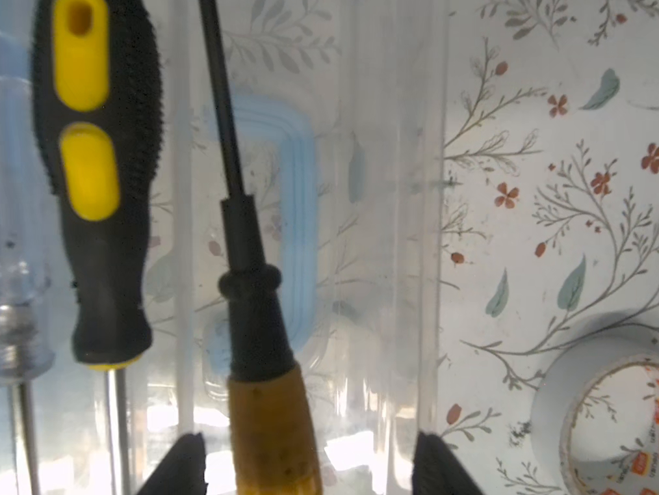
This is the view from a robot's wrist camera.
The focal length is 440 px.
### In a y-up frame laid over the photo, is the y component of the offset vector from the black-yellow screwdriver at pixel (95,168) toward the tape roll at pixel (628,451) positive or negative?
negative

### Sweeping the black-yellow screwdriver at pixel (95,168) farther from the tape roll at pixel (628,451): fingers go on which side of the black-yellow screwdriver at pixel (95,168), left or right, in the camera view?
right

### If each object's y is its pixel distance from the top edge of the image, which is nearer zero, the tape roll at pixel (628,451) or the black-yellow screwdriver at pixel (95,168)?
the black-yellow screwdriver

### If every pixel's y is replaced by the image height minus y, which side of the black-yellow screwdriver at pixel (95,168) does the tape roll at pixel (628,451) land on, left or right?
right

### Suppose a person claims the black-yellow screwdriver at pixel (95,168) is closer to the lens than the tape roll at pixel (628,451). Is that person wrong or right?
right

